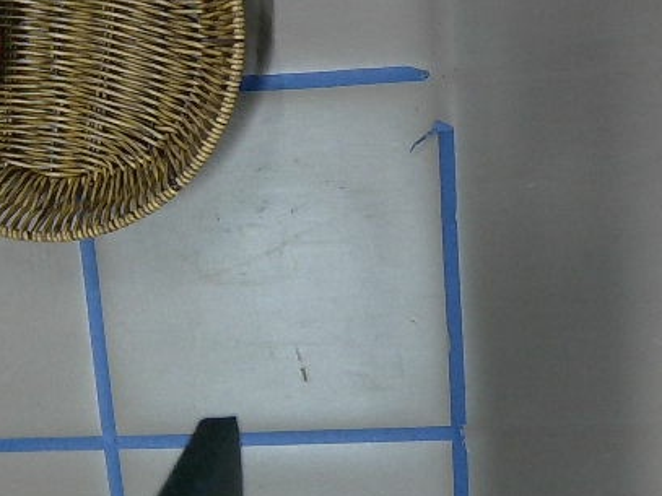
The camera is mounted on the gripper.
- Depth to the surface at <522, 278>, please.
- 47.3 centimetres
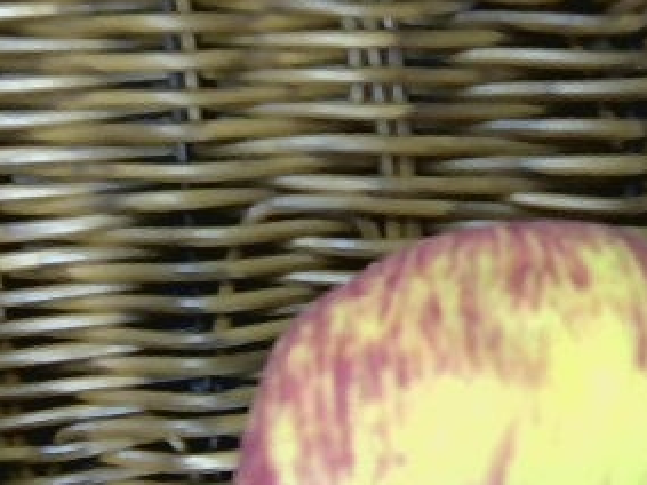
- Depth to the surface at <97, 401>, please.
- 19.2 centimetres
